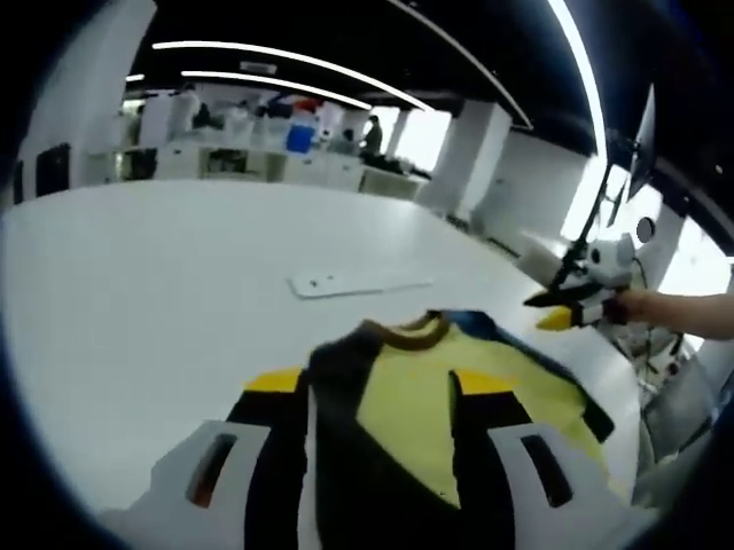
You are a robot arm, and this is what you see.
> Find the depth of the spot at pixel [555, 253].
~66.2 in.
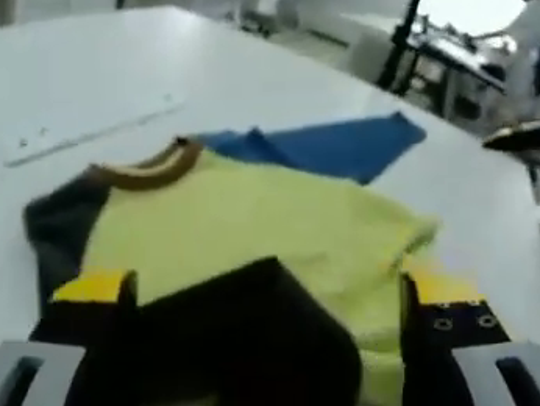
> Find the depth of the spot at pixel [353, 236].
~12.2 in.
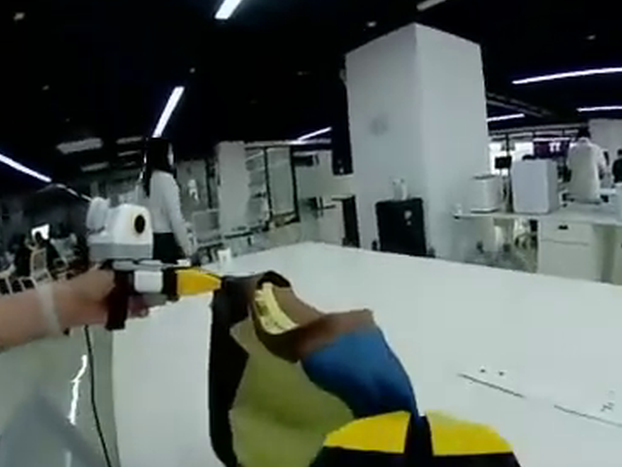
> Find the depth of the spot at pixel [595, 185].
~124.8 in.
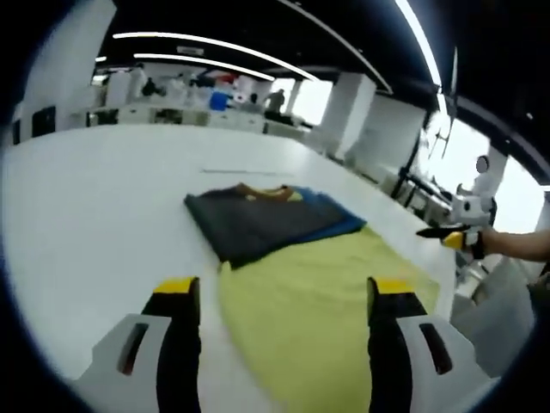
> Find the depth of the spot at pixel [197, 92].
~69.6 in.
